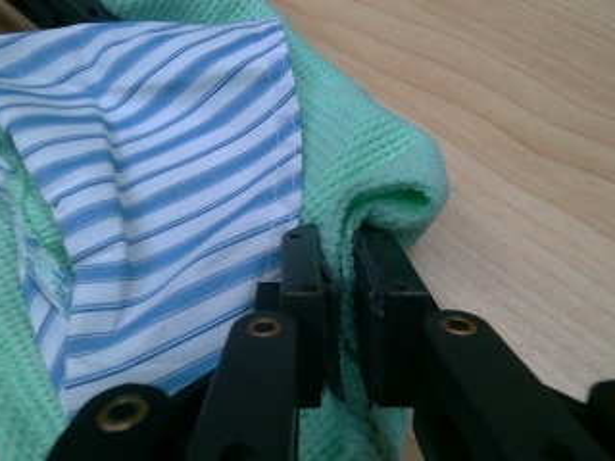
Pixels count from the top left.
- Of the two, the spot at pixel column 210, row 433 and the spot at pixel column 116, row 241, which is closest to the camera?
- The spot at pixel column 210, row 433.
- Quick one: depth of the spot at pixel column 139, row 314?
- 0.09 metres.
- Work out how far the spot at pixel column 116, row 73 is from the camera's viewpoint.
- 0.12 metres.
- quick q: the spot at pixel column 579, row 200 under 0.08 metres from the cam? (yes/no)
- No.
- Which has more distance from the camera: the spot at pixel column 391, row 81 or the spot at pixel column 164, row 173?
- The spot at pixel column 391, row 81.
- Not the pixel distance, the real one: how far is the spot at pixel column 391, row 81 from the spot at pixel column 210, row 433?
- 0.14 metres.
